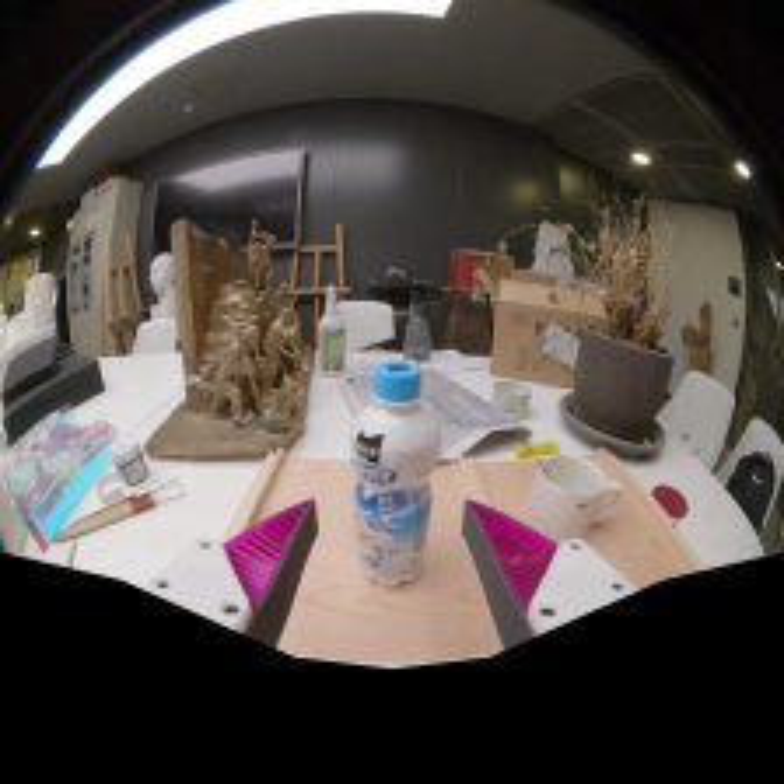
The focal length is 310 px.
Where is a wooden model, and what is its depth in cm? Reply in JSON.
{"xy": [239, 362], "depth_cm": 43.8}
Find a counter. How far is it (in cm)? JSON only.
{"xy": [236, 481], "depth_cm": 37.8}
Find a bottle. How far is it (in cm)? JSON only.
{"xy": [393, 477], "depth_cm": 19.5}
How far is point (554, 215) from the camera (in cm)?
220.1
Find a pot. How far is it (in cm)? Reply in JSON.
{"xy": [621, 383], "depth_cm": 42.1}
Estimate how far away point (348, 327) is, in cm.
173.1
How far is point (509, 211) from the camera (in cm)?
219.0
